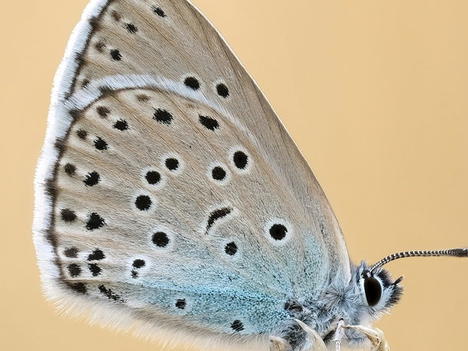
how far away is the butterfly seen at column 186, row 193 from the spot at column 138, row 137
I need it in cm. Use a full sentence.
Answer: The direct distance between the spot at column 138, row 137 and the butterfly seen at column 186, row 193 works out to 0.4 centimetres.
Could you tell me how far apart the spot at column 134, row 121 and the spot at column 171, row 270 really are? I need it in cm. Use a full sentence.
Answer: The segment joining the spot at column 134, row 121 and the spot at column 171, row 270 has a length of 0.8 centimetres.
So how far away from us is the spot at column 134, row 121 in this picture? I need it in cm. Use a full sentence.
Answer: The spot at column 134, row 121 appears at a camera distance of 6.0 centimetres.
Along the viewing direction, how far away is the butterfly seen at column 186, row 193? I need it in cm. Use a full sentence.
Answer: The camera's distance to the butterfly seen at column 186, row 193 comes out to 6.1 centimetres.
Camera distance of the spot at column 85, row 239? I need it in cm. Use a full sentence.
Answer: Measured from the camera, the spot at column 85, row 239 is 6.1 centimetres away.
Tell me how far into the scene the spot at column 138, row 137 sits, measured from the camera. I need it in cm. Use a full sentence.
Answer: The distance from the camera to the spot at column 138, row 137 is 6.0 centimetres.
